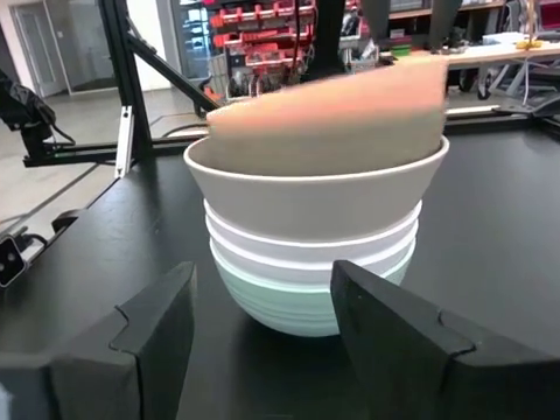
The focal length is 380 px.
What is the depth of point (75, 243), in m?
0.465
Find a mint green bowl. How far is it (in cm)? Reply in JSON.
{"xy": [293, 308], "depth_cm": 23.3}
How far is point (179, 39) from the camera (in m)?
3.781
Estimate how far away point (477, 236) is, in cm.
38.3
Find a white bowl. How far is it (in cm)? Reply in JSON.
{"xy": [330, 208], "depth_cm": 19.4}
